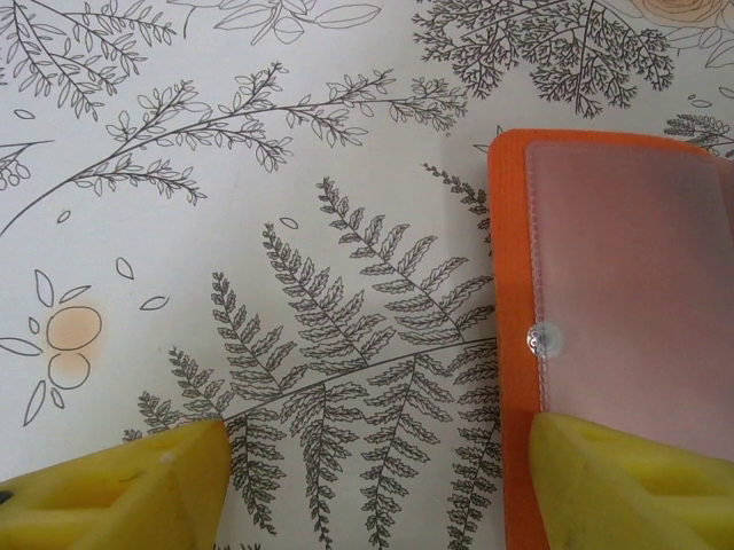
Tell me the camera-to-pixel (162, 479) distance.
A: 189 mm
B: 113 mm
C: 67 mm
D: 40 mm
C
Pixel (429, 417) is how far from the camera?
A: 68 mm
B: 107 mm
B
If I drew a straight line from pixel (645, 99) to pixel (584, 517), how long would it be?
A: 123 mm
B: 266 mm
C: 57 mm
A
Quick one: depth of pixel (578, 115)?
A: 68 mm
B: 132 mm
B
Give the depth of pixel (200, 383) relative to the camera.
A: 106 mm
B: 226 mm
A
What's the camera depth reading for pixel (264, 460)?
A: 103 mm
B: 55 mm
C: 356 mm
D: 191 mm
A
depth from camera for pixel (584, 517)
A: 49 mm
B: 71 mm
B
